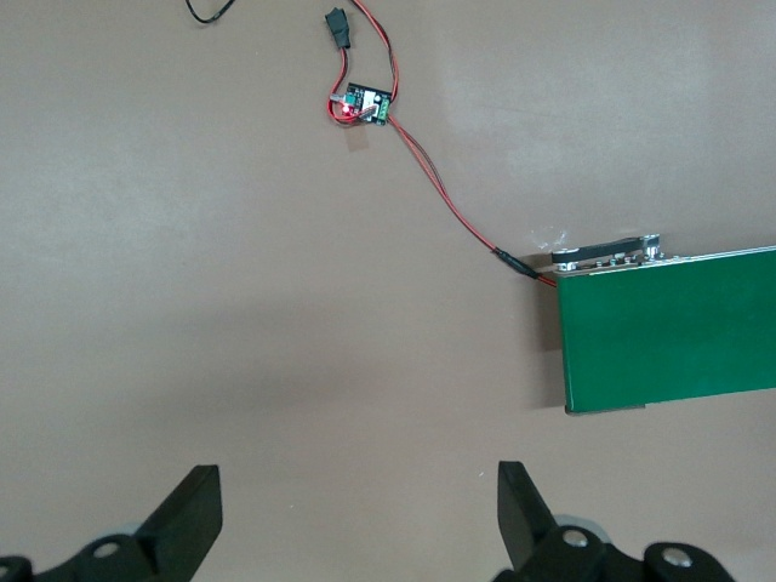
the small circuit board located at (361, 97) above/below tool axis (wrist cam) ... Up by 0.246 m.
lateral correction for the small circuit board located at (361, 97) ... Left.
